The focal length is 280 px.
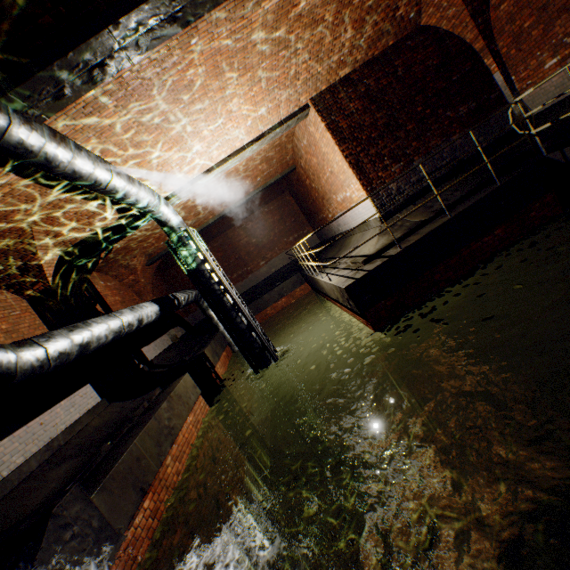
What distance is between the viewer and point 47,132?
145 inches

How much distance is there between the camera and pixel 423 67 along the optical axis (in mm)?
7938

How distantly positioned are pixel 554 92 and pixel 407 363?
7.81 m

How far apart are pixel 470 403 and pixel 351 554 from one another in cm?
424

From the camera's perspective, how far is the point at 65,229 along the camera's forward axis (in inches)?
272

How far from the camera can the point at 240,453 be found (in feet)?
26.5

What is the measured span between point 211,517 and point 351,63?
11.1m

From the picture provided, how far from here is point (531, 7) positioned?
21.7 ft

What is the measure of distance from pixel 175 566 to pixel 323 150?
1009cm

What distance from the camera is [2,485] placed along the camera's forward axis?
4.82 metres

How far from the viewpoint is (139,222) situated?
8.12 m

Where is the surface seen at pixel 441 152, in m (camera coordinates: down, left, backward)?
(-3.78, -4.46, -8.14)

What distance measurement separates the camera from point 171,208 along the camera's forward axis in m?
7.83

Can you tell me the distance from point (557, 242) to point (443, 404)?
429 cm

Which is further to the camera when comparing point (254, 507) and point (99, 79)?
point (254, 507)

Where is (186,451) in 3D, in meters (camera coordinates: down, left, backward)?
(3.55, 2.09, -6.07)

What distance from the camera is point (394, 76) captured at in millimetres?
7922

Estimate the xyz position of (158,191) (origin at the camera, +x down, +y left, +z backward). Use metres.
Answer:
(-2.50, 3.40, -7.64)

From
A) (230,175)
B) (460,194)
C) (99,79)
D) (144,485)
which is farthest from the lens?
(230,175)

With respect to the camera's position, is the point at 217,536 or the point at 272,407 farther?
the point at 272,407

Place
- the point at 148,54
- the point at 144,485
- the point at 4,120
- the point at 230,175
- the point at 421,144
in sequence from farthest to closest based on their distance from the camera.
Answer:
the point at 230,175
the point at 421,144
the point at 144,485
the point at 148,54
the point at 4,120

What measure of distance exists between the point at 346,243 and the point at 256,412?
24.6 feet

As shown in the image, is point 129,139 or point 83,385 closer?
point 129,139
